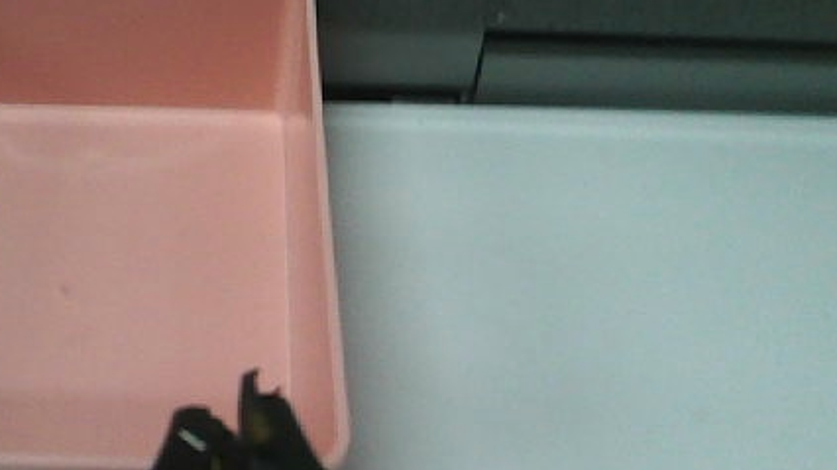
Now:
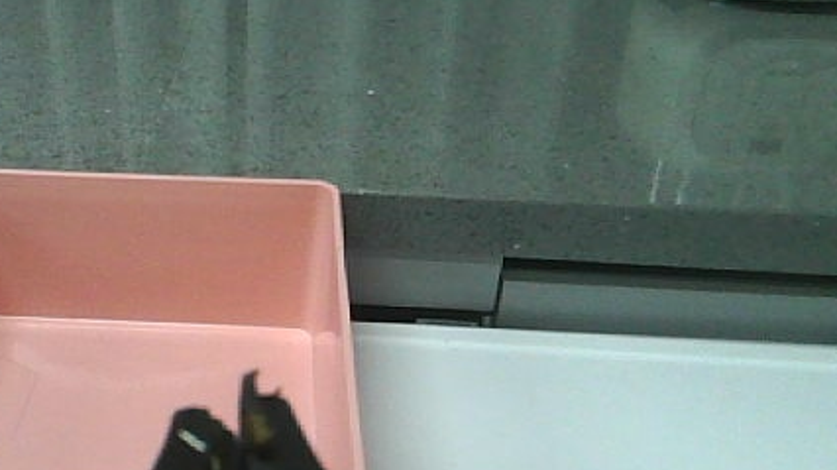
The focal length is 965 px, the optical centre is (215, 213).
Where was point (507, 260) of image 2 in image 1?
[490, 32]
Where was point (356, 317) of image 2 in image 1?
[328, 98]
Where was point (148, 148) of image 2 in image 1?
out of view
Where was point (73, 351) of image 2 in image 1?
[34, 137]
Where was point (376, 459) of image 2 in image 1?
[347, 243]
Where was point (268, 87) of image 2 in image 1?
out of view
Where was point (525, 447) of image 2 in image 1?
[497, 226]
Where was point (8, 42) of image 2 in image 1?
out of view
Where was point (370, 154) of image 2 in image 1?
out of view
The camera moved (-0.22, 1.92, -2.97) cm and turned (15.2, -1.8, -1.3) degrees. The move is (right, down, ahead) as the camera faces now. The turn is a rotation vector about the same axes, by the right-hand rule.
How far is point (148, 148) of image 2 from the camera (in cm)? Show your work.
Same point in image 1: out of view, so can't triangulate
Estimated depth ≈ 62.2 cm
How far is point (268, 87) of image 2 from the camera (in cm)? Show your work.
Same point in image 1: out of view, so can't triangulate
Estimated depth ≈ 71.8 cm
